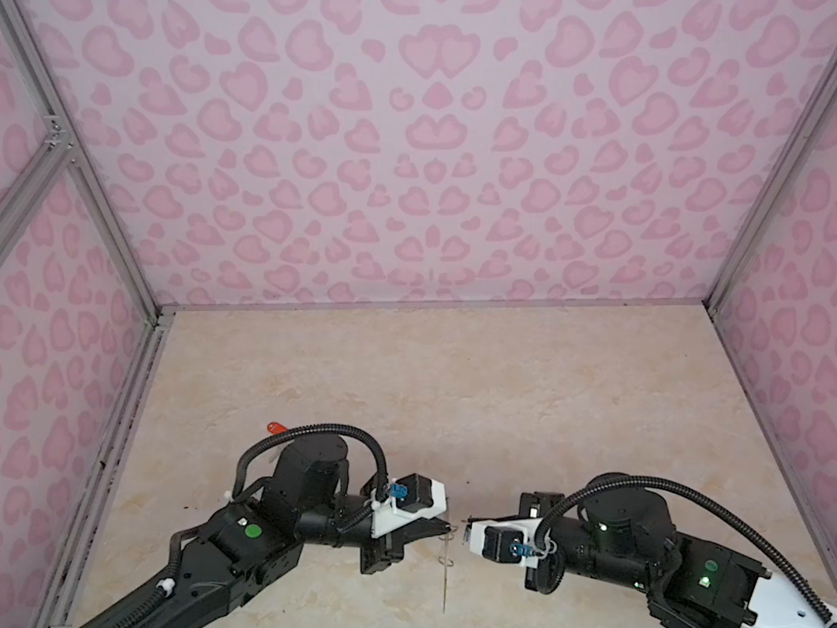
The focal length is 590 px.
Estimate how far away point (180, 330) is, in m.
1.201
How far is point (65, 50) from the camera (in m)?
0.868
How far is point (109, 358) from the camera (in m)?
1.126
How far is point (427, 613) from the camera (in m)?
0.847
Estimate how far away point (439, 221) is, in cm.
111.0
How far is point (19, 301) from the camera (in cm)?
86.9
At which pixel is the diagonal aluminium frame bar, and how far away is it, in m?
(53, 153), 0.900 m
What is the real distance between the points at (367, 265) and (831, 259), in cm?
79.5
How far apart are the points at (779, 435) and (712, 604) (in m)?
0.702
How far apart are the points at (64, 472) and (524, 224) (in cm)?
91.9
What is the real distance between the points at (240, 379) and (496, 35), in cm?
72.8
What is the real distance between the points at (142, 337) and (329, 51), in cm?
70.3
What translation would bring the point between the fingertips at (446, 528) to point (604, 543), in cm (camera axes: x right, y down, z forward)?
13.9, -2.8, -14.3
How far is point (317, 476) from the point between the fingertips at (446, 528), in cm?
20.5
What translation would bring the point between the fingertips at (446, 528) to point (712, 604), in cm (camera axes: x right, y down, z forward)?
21.8, 1.1, -18.7
